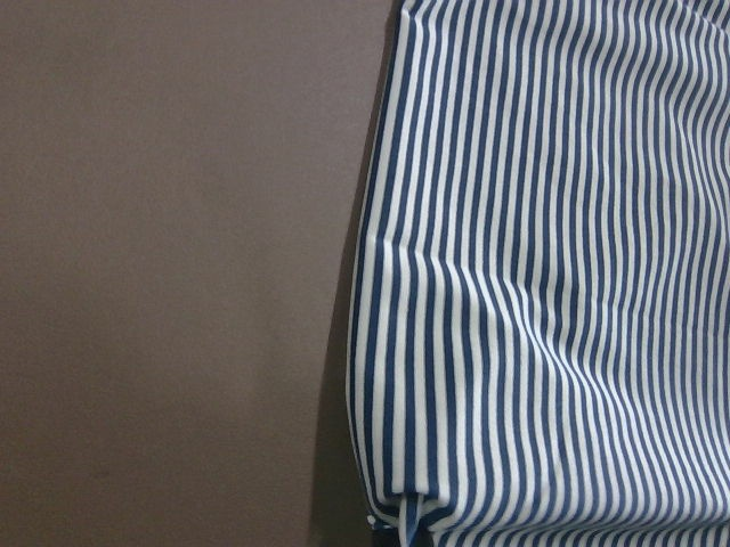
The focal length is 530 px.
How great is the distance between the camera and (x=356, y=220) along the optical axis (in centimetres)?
19.7

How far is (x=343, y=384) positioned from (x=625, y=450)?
0.393 ft

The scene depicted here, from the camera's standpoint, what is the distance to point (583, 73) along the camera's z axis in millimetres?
245

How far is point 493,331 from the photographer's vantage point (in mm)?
199

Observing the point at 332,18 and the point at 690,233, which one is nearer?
the point at 332,18

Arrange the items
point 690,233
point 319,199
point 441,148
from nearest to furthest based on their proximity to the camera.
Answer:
point 319,199, point 441,148, point 690,233

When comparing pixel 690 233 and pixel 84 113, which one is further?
pixel 690 233

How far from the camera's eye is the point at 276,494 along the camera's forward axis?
173mm

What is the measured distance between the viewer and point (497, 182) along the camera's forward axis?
21.9 cm

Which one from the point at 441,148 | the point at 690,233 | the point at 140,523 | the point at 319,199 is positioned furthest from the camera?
the point at 690,233

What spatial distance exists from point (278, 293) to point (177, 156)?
5.7 cm

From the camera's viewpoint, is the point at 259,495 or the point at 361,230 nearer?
the point at 259,495

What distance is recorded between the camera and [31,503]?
15.0 cm

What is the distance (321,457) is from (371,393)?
2.7 cm

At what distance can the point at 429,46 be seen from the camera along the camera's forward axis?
0.218 meters

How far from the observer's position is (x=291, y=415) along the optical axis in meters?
0.179

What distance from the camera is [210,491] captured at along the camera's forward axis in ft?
0.546

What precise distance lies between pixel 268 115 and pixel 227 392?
97mm

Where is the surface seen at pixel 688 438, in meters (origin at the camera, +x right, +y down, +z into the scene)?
(0.142, 0.071, 0.232)

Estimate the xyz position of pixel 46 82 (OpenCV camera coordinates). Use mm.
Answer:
(-99, -60, 164)

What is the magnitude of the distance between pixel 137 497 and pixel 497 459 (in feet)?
0.387

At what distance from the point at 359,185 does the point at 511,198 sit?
66 mm

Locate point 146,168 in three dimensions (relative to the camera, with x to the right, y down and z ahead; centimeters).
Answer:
(-7.1, -3.5, 17.3)
